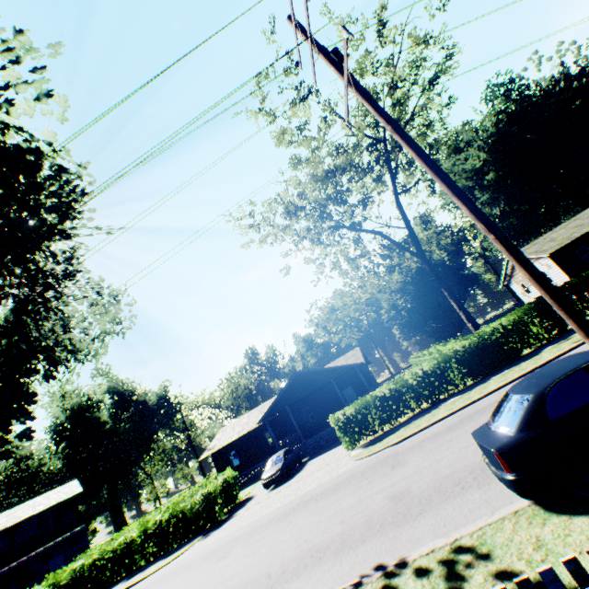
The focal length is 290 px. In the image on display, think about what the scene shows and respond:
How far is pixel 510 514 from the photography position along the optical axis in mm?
5027

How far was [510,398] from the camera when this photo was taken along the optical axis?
5.73m

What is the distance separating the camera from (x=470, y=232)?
57594mm

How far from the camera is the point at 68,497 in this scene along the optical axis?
1292 inches

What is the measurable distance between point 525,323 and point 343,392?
18.9 meters

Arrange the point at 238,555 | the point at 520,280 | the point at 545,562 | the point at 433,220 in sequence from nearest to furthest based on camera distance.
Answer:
1. the point at 545,562
2. the point at 238,555
3. the point at 520,280
4. the point at 433,220

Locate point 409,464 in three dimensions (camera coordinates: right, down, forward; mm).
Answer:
(3991, 5914, 10258)

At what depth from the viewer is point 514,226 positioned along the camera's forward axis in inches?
2480

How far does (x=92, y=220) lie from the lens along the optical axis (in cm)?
1095

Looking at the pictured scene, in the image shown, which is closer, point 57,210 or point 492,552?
point 492,552

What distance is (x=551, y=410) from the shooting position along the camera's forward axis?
194 inches

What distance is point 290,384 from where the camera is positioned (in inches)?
1104

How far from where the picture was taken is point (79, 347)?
17.5 meters

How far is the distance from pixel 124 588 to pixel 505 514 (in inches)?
811

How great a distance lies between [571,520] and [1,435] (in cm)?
1902

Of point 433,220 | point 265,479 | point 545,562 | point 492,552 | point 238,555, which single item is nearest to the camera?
point 545,562

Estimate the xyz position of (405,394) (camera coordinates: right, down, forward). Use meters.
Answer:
(6.91, 6.22, 18.34)

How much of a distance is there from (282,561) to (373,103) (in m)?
12.2

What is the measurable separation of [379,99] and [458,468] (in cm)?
1880

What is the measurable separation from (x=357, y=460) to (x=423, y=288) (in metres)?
45.7

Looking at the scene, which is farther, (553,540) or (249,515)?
(249,515)

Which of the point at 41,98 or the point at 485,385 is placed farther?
the point at 485,385

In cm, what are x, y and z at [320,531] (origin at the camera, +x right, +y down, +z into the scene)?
(80, 723, 898)
